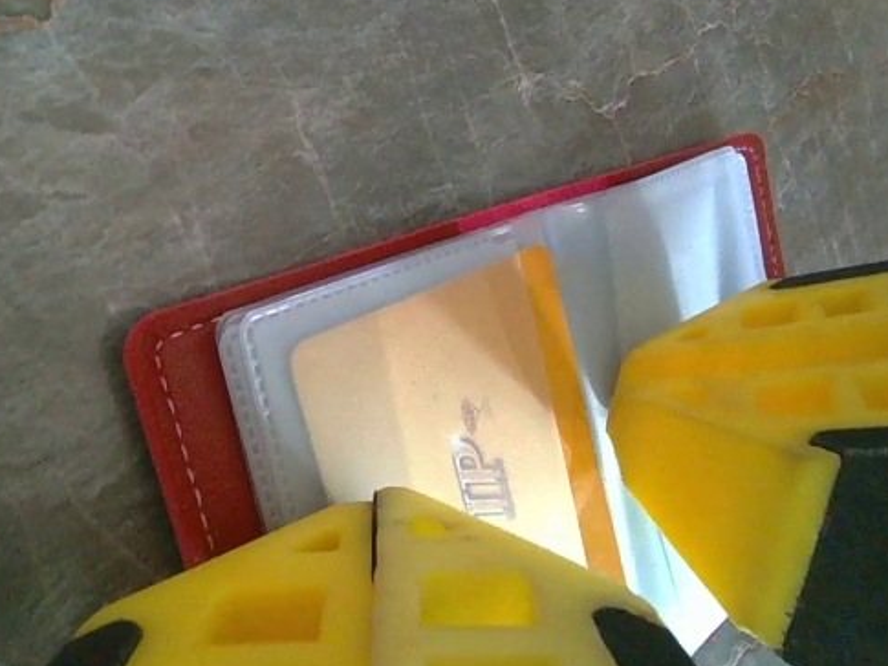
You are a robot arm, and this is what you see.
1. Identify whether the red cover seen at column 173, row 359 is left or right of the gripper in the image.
left
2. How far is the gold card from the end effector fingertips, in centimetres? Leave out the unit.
2.2
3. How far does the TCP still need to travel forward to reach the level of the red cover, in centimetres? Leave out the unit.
0.6
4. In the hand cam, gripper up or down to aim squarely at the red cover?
up
